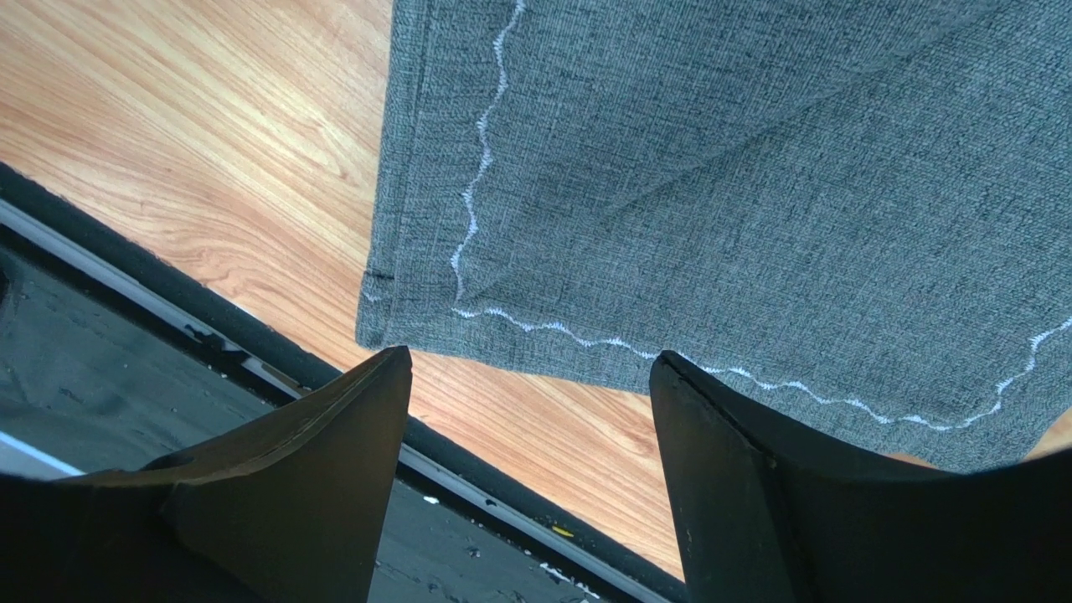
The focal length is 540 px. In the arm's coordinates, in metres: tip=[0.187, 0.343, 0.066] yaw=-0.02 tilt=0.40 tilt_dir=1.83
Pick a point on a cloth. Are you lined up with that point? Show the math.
Cloth: pixel (746, 182)
Going straight down, the gripper lands at: (544, 280)
Gap right in the picture ≈ 0.063 m
Gap up in the picture ≈ 0.037 m
Picture right, in the arm's axes = (cos(yaw), sin(yaw)) = (cos(-0.02), sin(-0.02)) = (1.000, -0.020)
Picture up, in the arm's axes = (-sin(yaw), cos(yaw)) = (0.020, 1.000)
Move = gap right * picture right + gap up * picture up = 0.063 * (1.000, -0.020) + 0.037 * (0.020, 1.000) = (0.064, 0.036) m
New position = tip + move = (0.187, 0.343) + (0.064, 0.036) = (0.251, 0.379) m
Distance to move = sqrt(0.064^2 + 0.036^2) = 0.073 m
Lined up (within 0.02 m)? 0.073 >= 0.02, so no
